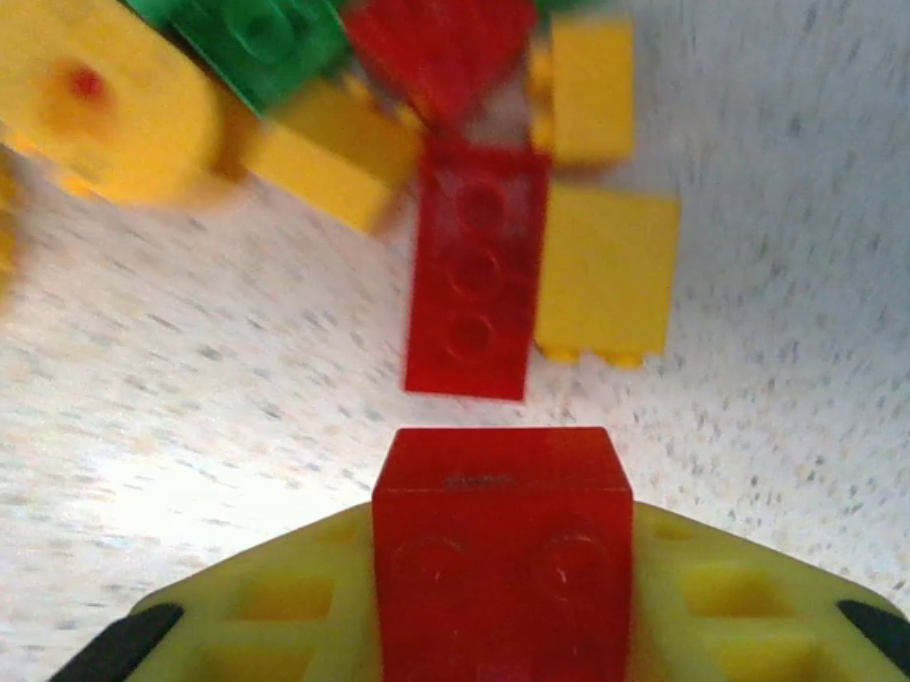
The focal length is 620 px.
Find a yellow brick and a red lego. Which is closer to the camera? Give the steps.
Yellow brick: pixel (606, 273), depth ≈ 14.7 cm
Red lego: pixel (503, 548), depth ≈ 7.4 cm
Depths: 7.4 < 14.7
Closer: red lego
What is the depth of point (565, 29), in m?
0.143
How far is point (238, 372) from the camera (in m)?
0.176
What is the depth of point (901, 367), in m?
0.184
